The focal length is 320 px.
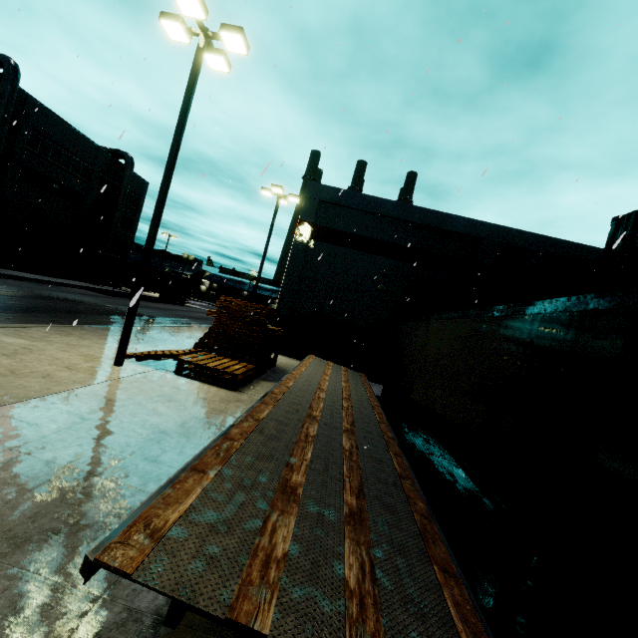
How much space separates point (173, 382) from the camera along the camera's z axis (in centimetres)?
900

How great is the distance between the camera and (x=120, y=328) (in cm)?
1479

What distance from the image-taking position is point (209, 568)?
160cm

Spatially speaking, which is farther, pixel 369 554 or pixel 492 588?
pixel 492 588

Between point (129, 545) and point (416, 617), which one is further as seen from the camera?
point (416, 617)

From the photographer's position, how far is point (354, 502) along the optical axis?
2664mm

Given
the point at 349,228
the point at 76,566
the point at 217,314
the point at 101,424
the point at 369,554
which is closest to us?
the point at 369,554

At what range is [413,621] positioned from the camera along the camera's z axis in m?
1.72

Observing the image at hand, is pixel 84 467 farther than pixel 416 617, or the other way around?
pixel 84 467

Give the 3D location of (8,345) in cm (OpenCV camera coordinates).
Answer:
(-818, 70, 841)

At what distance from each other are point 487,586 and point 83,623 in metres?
4.84

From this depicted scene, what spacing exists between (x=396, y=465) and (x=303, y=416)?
1.36 m

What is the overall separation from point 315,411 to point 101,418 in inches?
160

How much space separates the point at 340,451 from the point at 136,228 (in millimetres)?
48985

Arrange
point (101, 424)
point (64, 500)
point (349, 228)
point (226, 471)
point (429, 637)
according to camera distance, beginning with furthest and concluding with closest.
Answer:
point (349, 228) > point (101, 424) > point (64, 500) > point (226, 471) > point (429, 637)

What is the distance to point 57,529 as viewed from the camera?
10.7 ft

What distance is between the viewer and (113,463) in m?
4.59

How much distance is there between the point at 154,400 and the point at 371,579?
6.81 m

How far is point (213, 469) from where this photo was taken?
7.96 feet

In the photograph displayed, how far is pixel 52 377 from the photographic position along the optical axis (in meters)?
7.06

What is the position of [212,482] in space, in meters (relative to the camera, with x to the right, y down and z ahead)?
(-0.76, 1.17, 2.28)

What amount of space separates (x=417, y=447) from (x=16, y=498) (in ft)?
29.7

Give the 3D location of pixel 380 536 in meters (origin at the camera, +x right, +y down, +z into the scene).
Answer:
(0.45, 1.61, 2.36)
